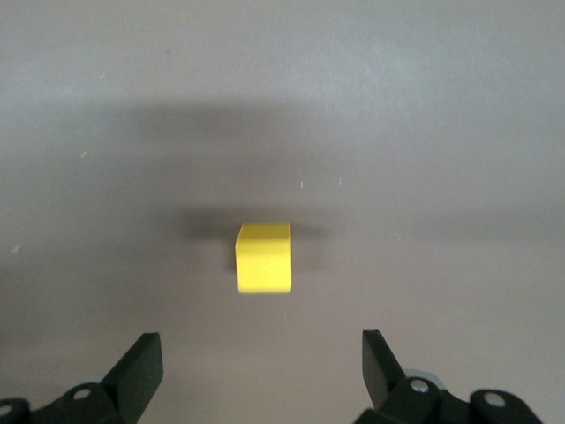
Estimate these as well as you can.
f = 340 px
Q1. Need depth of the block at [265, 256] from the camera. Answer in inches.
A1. 11.8

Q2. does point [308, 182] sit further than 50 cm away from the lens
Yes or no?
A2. No.

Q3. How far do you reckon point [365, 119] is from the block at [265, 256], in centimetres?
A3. 15.6

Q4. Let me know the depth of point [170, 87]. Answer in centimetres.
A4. 31.2

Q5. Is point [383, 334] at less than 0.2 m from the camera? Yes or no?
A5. No.

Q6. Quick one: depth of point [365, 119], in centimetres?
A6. 31.8

